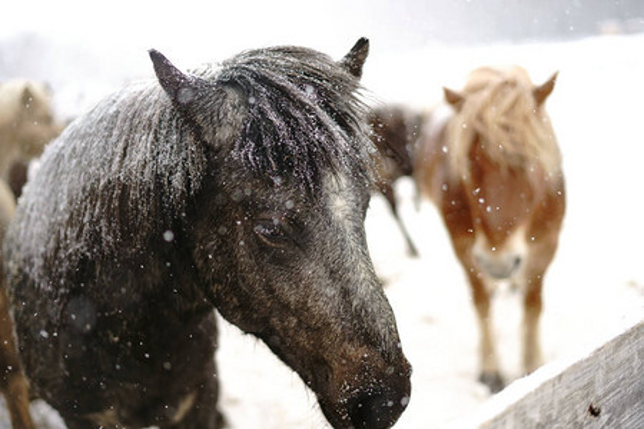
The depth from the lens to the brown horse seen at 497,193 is 3526 millimetres.
